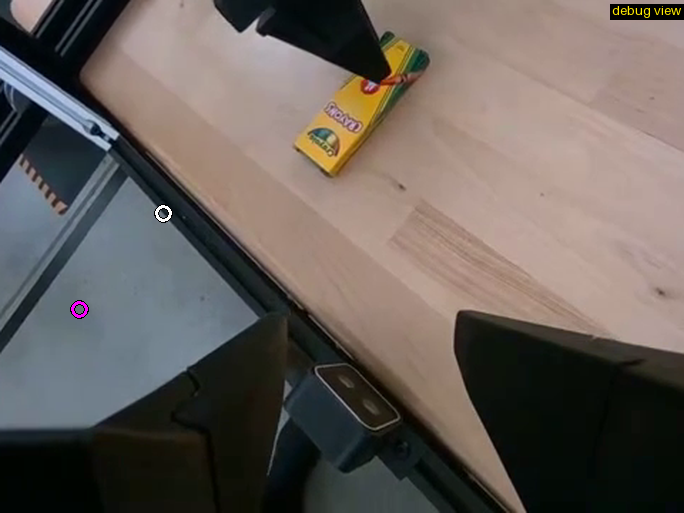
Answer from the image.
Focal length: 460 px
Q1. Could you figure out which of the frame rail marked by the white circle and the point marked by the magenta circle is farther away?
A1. Probably the point marked by the magenta circle.

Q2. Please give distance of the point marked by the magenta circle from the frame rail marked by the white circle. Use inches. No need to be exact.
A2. Just about 58 inches.

